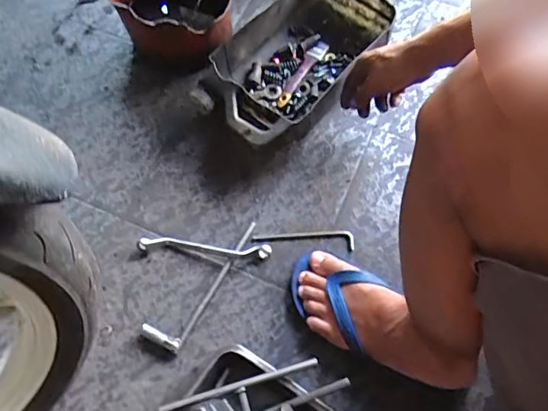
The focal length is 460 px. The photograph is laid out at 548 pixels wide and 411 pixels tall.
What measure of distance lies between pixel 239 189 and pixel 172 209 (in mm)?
105

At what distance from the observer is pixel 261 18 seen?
0.71 meters

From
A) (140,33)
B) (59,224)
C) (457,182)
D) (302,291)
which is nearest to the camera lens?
(457,182)

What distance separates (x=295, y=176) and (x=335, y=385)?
1.013ft

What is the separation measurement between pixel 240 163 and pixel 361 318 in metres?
0.30

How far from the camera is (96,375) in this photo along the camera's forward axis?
2.006 ft

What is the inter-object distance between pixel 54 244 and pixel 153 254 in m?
0.29

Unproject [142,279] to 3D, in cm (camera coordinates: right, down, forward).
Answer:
(-19.0, 10.7, 66.1)

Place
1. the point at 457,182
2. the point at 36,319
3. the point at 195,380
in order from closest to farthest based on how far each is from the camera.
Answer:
the point at 457,182 < the point at 36,319 < the point at 195,380

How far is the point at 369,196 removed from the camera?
2.283 feet

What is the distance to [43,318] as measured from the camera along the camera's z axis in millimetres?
434

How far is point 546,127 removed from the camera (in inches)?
8.73

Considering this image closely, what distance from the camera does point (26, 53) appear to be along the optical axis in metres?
0.82

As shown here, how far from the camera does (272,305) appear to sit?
64.2cm

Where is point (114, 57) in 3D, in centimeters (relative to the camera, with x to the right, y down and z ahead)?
(-28.0, -25.8, 80.2)

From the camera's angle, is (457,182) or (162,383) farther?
(162,383)

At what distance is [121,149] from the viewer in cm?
73.4

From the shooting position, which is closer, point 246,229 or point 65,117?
point 246,229

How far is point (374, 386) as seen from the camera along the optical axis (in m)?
0.61

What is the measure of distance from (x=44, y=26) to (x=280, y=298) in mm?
660

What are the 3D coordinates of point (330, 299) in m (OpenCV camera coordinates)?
(0.074, 0.122, 0.599)

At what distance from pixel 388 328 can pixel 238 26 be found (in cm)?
56.7

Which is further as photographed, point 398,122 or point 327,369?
point 398,122
